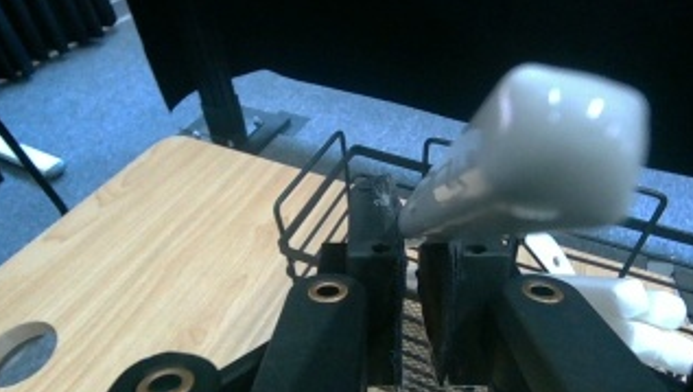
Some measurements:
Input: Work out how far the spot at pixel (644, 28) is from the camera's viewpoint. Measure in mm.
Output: 924 mm.
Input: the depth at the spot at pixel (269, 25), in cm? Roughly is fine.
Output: 139 cm.
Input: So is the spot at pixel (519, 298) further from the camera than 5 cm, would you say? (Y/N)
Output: Y.
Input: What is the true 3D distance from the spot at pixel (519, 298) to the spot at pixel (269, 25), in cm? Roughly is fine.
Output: 143 cm.
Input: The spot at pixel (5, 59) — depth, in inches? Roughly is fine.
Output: 72 in.
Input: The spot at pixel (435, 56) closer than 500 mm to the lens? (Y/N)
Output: N.
